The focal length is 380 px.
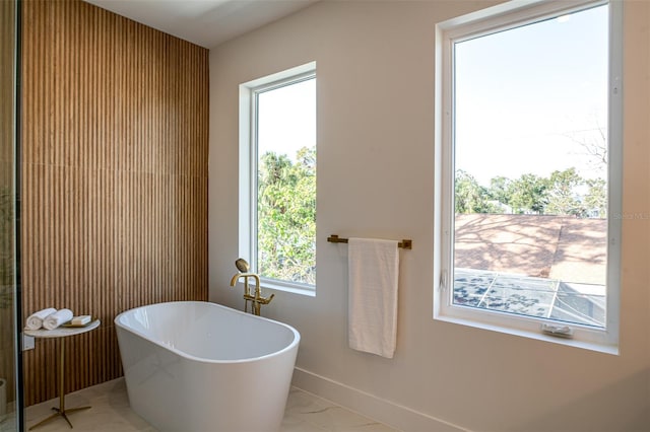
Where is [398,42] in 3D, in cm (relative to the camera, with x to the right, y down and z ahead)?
(44, -104, 228)

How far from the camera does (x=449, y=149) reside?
7.21ft

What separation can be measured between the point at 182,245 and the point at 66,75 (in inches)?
59.6

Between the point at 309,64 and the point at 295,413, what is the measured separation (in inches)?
93.9

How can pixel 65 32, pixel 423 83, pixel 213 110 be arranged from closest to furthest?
pixel 423 83 → pixel 65 32 → pixel 213 110

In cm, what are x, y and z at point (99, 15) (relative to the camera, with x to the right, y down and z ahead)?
(-166, -147, 279)

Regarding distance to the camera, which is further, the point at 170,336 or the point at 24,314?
the point at 170,336

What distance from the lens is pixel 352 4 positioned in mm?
2473

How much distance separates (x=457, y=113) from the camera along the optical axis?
220cm

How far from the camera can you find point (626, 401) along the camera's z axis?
1.63m

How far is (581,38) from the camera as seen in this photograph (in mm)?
1820

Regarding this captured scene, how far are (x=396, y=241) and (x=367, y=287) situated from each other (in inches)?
13.5

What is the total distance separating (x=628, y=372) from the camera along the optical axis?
1628 millimetres

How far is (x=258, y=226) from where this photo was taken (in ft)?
10.8

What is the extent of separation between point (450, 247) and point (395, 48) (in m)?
1.24

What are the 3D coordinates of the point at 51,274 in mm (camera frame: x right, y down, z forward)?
(-1856, 396, 2574)

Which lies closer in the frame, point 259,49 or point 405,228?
point 405,228

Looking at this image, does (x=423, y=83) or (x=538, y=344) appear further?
(x=423, y=83)

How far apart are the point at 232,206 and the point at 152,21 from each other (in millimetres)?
1569

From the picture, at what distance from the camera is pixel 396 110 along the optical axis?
2287 millimetres

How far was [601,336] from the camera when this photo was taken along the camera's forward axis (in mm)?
1754

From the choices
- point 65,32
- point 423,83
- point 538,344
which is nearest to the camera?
point 538,344

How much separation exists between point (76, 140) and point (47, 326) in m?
1.27
